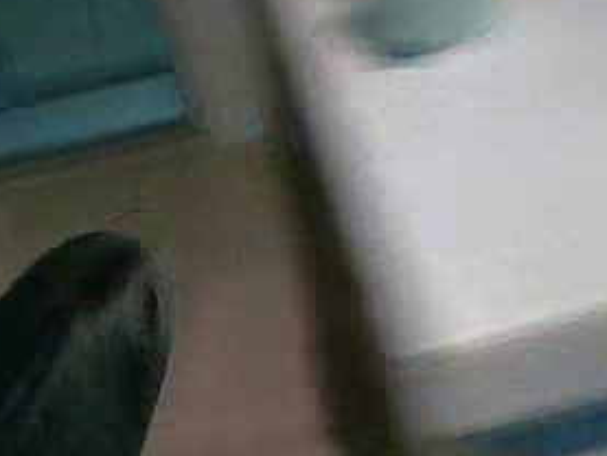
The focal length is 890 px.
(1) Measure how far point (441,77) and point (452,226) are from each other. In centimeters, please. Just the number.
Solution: 13.5
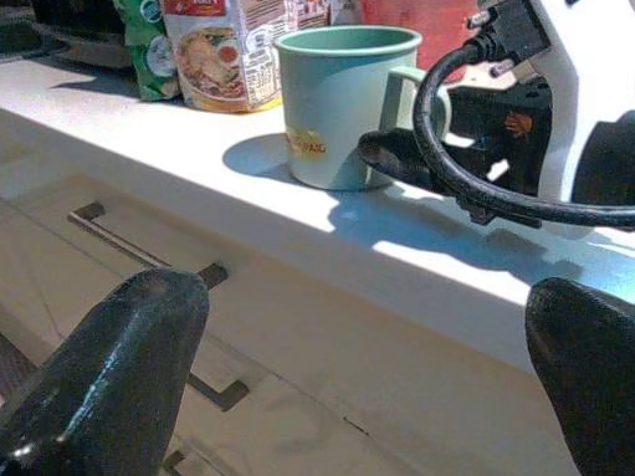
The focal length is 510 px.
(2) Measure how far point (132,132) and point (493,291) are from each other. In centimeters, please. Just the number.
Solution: 31.5
